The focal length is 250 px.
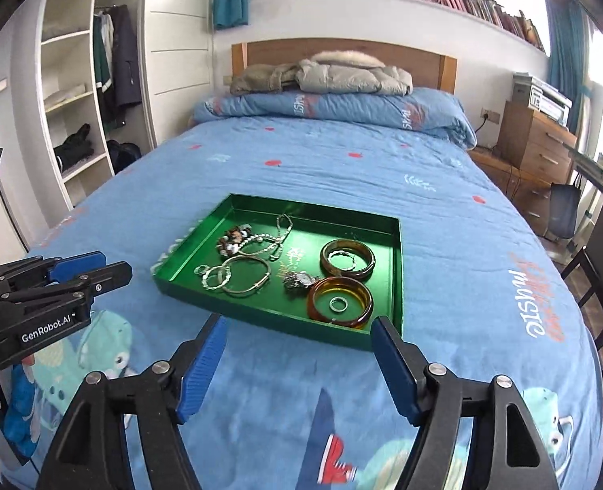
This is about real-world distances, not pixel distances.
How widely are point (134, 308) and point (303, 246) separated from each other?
0.260 metres

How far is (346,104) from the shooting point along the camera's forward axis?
3.544 feet

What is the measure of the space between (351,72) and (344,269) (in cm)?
115.7

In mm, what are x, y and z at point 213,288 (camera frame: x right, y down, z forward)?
(-112, 55, 299)

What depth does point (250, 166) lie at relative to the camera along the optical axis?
0.623m

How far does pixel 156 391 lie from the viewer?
2.33 inches

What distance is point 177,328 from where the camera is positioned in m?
0.258

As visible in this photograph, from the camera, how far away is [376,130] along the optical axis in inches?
40.14

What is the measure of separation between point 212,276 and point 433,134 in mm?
1251

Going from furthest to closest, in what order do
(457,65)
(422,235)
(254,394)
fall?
(457,65) → (422,235) → (254,394)

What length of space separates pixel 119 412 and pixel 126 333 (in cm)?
25.1

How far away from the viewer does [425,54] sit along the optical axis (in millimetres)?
1113

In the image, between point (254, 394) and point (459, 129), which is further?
point (459, 129)

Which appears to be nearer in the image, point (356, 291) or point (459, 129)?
point (356, 291)

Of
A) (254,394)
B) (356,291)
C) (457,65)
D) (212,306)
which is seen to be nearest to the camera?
(254,394)

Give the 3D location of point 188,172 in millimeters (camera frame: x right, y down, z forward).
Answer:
(-308, -200, 613)

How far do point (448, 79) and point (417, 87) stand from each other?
12.51 inches

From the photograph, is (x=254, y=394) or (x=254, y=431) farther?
(x=254, y=394)

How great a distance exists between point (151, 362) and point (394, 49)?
6.074 feet

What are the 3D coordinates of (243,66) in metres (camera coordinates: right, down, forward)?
(-0.416, -1.313, 1.448)

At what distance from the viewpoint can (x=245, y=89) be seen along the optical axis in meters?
1.135

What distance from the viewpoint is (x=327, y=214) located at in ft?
1.335

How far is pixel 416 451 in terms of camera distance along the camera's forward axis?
4.2cm
